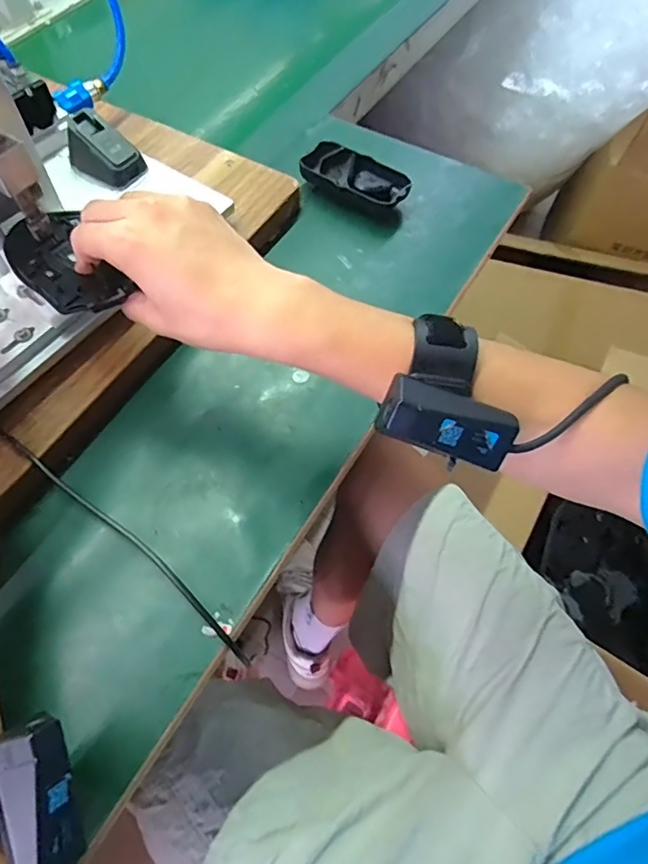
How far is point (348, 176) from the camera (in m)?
0.504
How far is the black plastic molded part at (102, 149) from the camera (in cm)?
46.3
